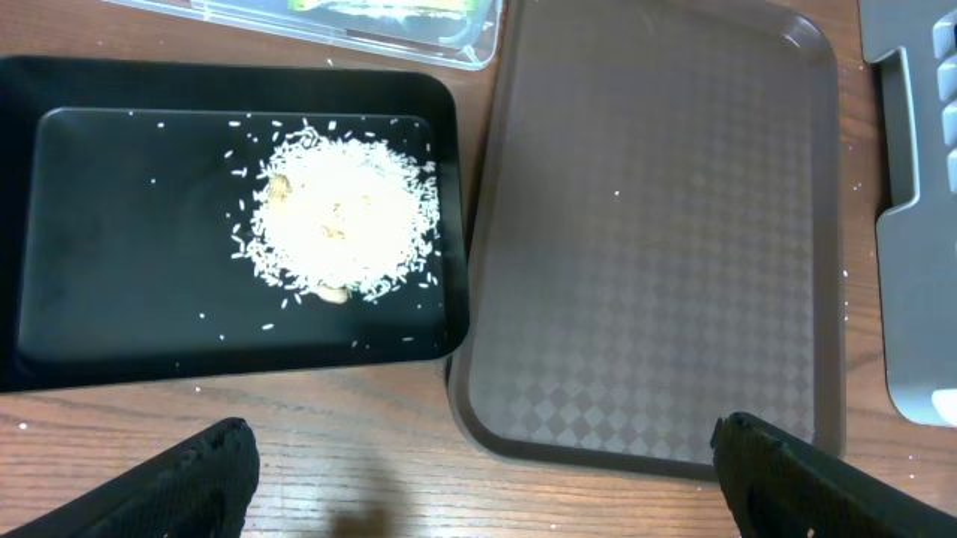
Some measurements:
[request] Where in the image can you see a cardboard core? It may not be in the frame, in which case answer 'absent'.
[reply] absent
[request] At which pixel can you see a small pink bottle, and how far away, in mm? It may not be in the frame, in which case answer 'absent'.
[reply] absent
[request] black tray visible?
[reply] yes
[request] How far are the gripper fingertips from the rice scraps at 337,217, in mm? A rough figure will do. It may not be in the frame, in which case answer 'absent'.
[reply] 252
